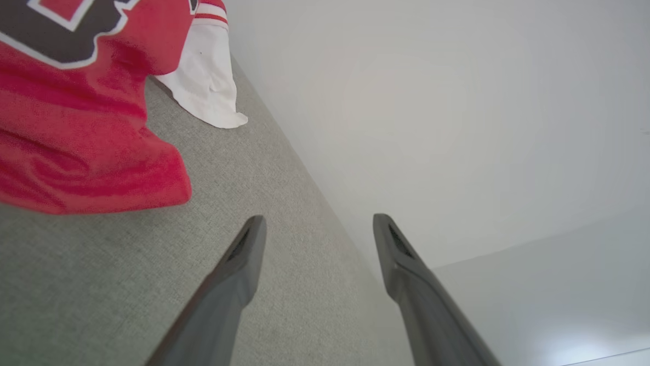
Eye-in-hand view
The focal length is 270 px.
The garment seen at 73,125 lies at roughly 0.106 m from the camera.
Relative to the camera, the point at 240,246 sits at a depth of 0.090 m.
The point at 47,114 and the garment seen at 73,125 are 0.009 m apart.
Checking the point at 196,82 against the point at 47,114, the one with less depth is the point at 47,114.
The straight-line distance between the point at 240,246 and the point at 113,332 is 0.100 m.
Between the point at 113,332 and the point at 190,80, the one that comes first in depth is the point at 113,332.
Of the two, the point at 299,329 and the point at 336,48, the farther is the point at 336,48.
